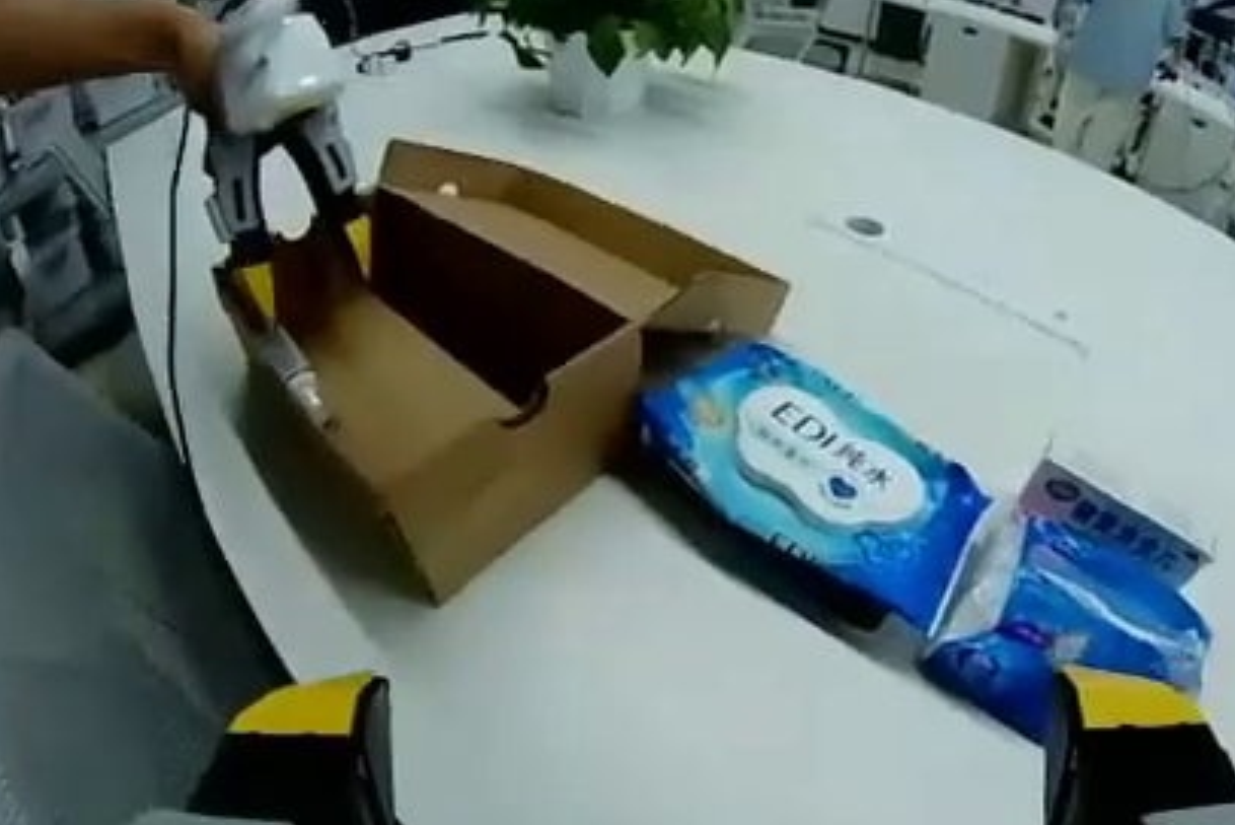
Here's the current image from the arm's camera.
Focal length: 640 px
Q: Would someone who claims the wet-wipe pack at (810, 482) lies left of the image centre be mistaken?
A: Yes.
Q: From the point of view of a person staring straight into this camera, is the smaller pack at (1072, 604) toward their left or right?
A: Left.
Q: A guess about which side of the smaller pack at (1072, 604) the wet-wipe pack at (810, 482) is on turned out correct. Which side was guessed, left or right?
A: Left.
